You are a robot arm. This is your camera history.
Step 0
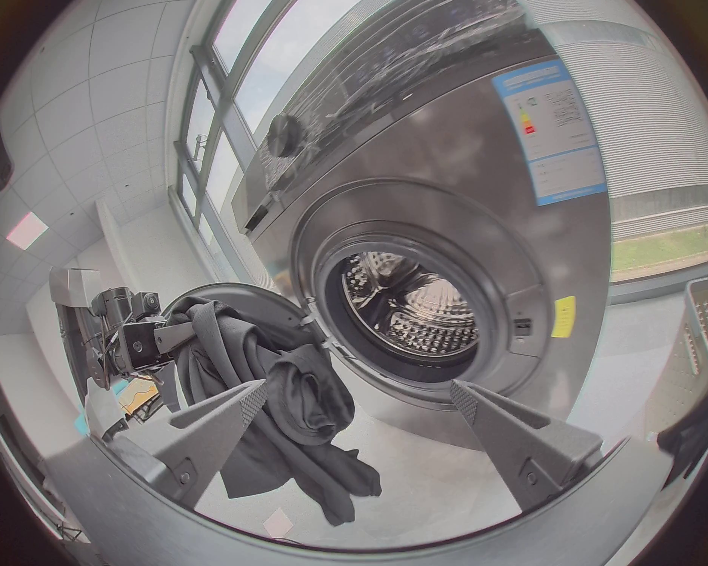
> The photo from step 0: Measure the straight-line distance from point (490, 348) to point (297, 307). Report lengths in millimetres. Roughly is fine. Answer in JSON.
{"result_mm": 373}
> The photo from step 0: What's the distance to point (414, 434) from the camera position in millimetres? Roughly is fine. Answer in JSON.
{"result_mm": 514}
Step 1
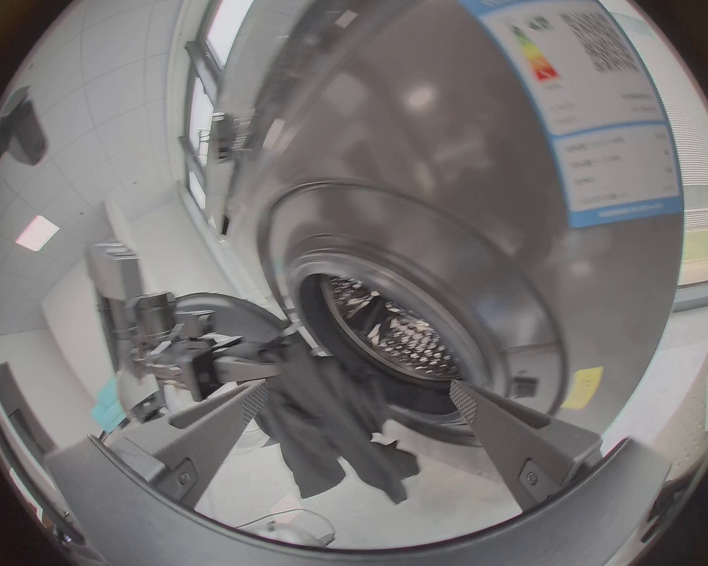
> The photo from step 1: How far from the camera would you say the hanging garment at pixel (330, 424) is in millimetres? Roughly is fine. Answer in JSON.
{"result_mm": 189}
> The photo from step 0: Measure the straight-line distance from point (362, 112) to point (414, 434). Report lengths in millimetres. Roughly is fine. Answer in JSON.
{"result_mm": 768}
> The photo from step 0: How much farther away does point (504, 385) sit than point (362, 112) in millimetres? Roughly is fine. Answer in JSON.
{"result_mm": 81}
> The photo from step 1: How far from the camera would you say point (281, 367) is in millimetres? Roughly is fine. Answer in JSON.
{"result_mm": 190}
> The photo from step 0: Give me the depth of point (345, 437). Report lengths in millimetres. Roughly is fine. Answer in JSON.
{"result_mm": 613}
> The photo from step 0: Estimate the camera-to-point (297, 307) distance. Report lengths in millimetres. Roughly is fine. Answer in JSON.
{"result_mm": 429}
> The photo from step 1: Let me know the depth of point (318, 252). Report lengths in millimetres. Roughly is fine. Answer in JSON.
{"result_mm": 199}
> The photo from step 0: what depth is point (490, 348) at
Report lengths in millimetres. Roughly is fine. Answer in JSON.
{"result_mm": 222}
